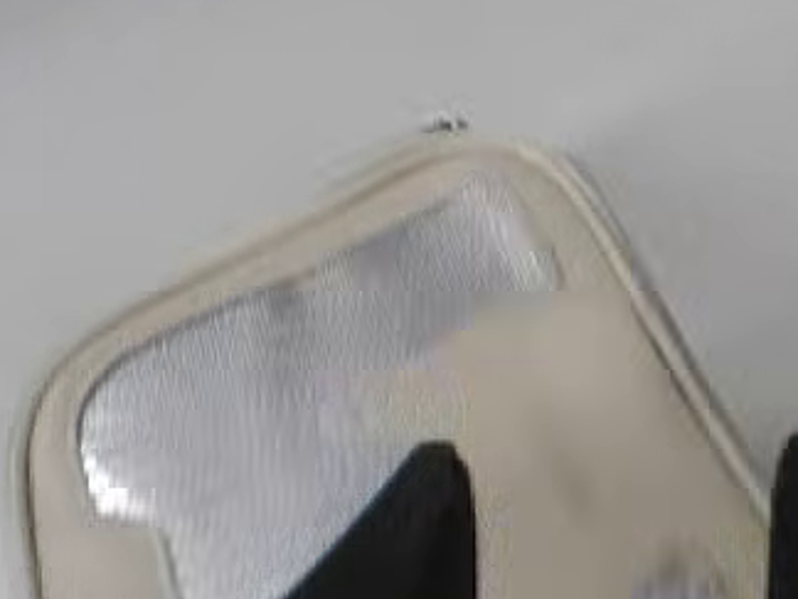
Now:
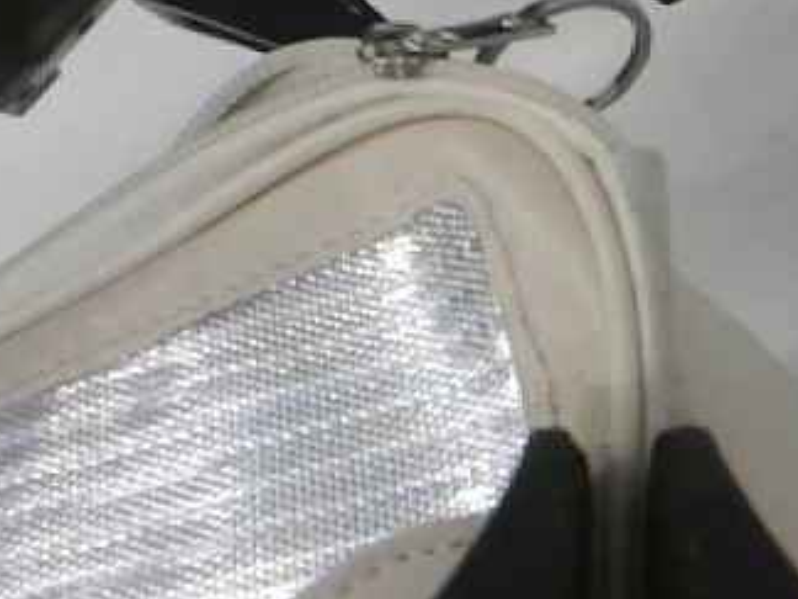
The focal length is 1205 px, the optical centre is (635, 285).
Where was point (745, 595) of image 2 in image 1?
on the gripper
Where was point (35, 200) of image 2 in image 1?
out of view
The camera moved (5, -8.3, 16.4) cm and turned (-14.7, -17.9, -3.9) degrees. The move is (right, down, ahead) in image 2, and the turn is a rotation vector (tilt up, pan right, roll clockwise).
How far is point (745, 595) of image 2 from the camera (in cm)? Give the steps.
Same point in image 1: it moves with the camera, so can't triangulate
Estimated depth ~ 8.7 cm
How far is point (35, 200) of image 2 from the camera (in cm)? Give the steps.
Same point in image 1: out of view, so can't triangulate
Estimated depth ~ 35.8 cm
